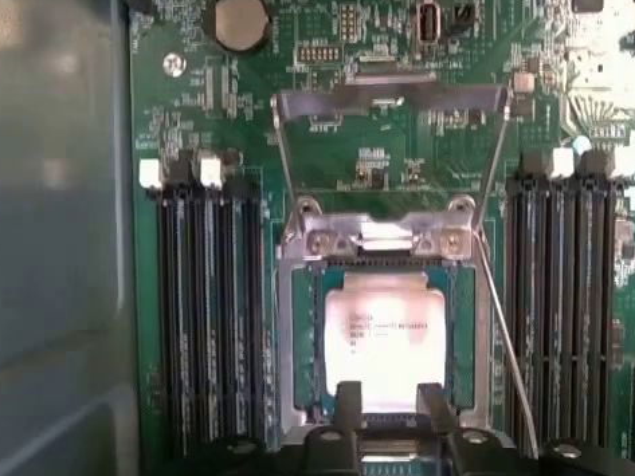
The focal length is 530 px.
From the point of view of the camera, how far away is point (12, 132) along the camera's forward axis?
5.27 inches

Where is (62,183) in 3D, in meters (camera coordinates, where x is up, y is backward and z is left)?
(0.016, -0.156, 0.074)

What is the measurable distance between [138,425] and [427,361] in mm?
110

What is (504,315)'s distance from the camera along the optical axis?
18.4 centimetres

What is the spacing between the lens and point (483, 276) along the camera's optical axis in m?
0.185

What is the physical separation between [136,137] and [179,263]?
0.158ft

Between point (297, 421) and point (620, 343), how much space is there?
0.121 meters

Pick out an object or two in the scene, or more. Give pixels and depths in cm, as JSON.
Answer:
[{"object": "cpu", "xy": [385, 331], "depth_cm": 18.3}]

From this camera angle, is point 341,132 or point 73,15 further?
point 341,132

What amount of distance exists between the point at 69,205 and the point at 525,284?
0.151 m

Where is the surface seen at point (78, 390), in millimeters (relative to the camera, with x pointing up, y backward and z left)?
(-47, -163, 73)

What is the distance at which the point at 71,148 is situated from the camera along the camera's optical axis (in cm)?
16.1

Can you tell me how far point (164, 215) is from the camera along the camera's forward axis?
0.189m

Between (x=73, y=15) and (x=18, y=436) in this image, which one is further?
(x=73, y=15)

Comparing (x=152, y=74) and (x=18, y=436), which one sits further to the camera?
(x=152, y=74)

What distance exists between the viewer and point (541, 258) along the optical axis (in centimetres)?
18.2

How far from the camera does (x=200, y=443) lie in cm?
19.6

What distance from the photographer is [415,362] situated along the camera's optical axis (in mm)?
182
